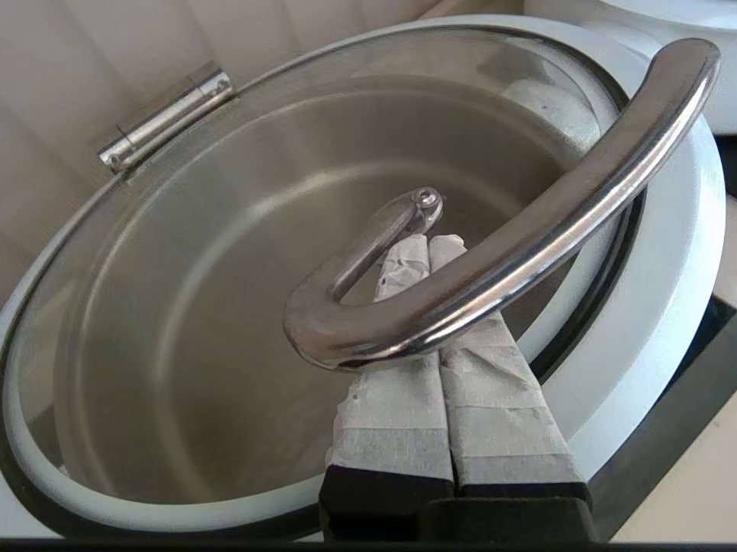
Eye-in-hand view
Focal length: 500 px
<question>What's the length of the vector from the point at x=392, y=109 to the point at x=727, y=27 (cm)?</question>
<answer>Roughly 22.5 cm.</answer>
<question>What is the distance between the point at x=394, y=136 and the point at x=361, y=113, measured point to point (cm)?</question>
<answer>Roughly 2.9 cm.</answer>
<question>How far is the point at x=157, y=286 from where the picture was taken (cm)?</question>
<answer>Roughly 35.2 cm.</answer>
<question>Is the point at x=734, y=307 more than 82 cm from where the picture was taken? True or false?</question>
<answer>False.</answer>
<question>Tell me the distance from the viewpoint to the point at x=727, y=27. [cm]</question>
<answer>Roughly 31.7 cm.</answer>
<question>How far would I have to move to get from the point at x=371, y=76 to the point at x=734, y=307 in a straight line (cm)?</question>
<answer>Roughly 29.8 cm.</answer>
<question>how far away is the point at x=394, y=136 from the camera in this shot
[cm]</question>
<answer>Roughly 36.5 cm.</answer>
